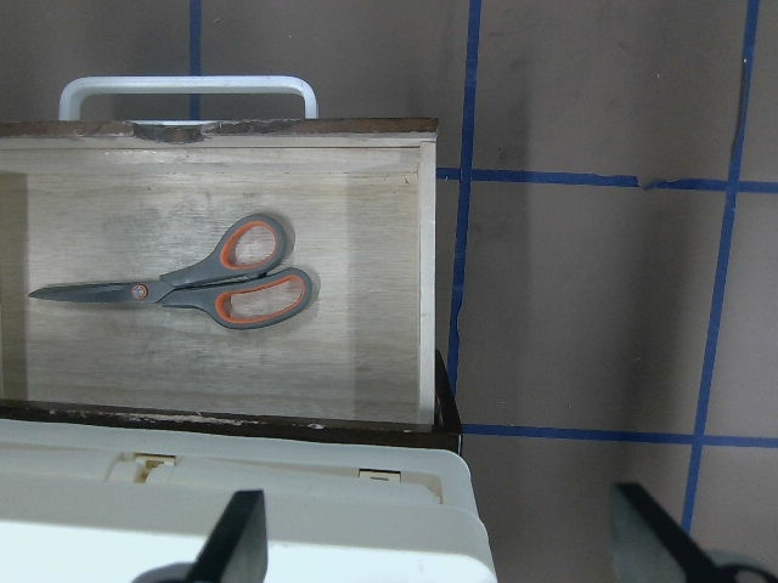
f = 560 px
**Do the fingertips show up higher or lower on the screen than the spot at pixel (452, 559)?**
higher

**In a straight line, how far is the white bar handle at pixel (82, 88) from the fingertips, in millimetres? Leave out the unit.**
444

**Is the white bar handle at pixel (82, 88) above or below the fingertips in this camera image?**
above

